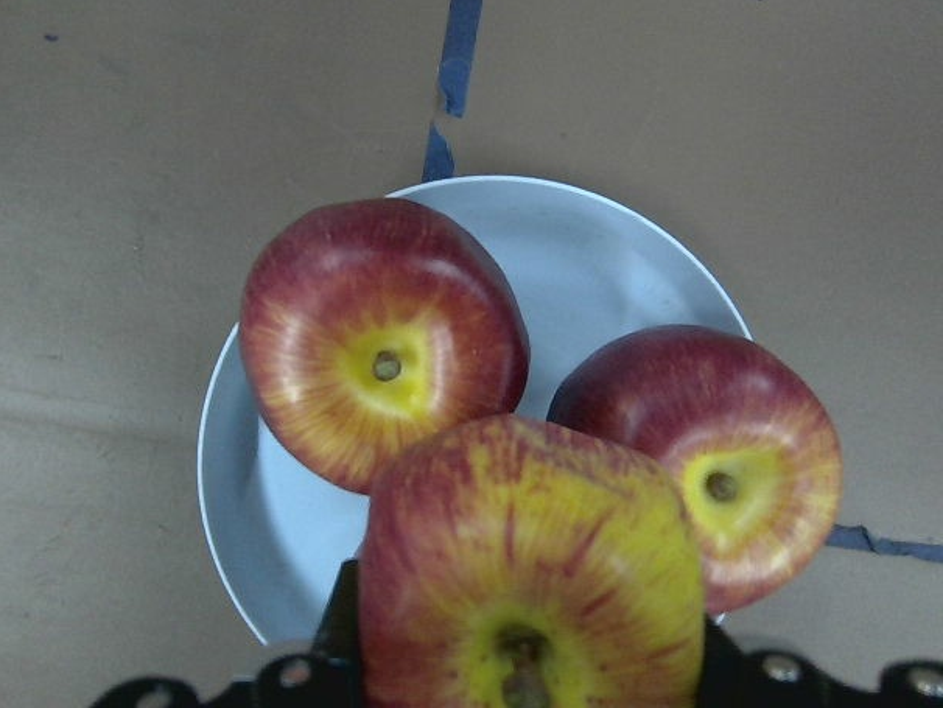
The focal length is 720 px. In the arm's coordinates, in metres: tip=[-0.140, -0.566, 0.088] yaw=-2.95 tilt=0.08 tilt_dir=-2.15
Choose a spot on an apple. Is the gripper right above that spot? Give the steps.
Apple: at (529, 567)
Spot straight below the gripper: (502, 597)
Error right in the picture ≈ 0.000 m
Error up in the picture ≈ 0.022 m
Picture right, in the arm's axes = (cos(yaw), sin(yaw)) = (cos(-2.95), sin(-2.95)) = (-0.982, -0.190)
Picture up, in the arm's axes = (-sin(yaw), cos(yaw)) = (0.190, -0.982)
Move = error right * picture right + error up * picture up = 0.000 * (-0.982, -0.190) + 0.022 * (0.190, -0.982) = (0.004, -0.022) m
Goal = tip + move = (-0.140, -0.566) + (0.004, -0.022) = (-0.136, -0.588) m
Distance to move = sqrt(0.004^2 + (-0.022)^2) = 0.022 m
Lined up (within 0.02 m)? 0.022 >= 0.02, so no
